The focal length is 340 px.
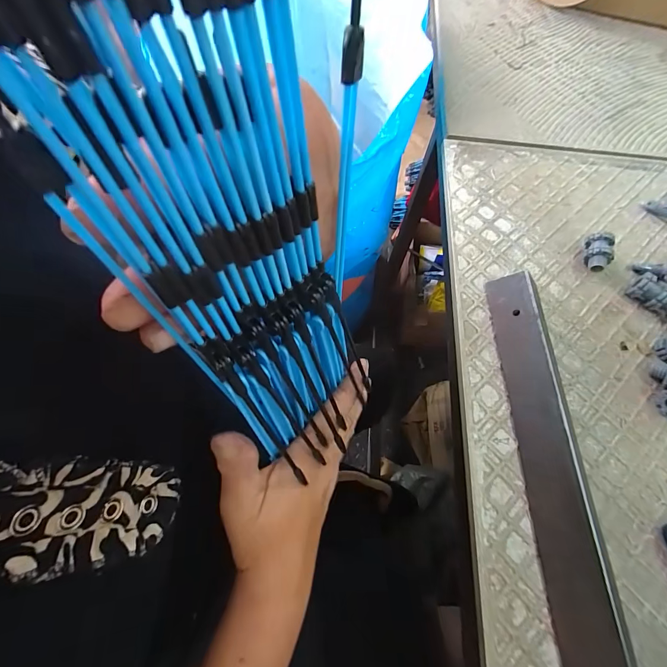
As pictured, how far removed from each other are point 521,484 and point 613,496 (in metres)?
0.07

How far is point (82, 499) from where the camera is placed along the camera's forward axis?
6.22 inches

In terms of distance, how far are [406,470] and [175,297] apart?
2.926 ft

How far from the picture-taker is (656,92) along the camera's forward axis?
0.43 metres

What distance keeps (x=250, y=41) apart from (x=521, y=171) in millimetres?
394

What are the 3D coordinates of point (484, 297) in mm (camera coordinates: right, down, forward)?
(139, -34, 310)

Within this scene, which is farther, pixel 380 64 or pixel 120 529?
pixel 380 64

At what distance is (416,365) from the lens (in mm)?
1082

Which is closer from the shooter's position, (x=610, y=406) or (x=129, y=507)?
(x=129, y=507)

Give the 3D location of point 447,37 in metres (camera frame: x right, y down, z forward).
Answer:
(0.159, -0.414, 0.469)

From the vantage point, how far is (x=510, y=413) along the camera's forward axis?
272 millimetres

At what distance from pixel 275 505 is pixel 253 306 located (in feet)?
0.44

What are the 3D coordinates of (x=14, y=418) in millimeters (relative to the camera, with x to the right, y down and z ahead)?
(-126, 33, 133)

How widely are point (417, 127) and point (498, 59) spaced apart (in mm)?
871

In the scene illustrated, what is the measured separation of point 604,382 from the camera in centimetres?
28.5

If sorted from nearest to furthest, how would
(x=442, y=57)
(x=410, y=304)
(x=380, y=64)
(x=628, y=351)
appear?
(x=628, y=351) < (x=442, y=57) < (x=380, y=64) < (x=410, y=304)

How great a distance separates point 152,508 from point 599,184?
0.51 metres

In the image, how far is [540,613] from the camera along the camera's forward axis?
8.73 inches

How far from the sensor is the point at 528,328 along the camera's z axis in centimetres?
27.8

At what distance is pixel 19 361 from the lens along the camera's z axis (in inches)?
5.52

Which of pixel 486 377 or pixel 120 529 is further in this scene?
pixel 486 377

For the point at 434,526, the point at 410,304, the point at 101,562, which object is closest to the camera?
the point at 101,562

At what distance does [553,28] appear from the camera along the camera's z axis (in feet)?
1.56
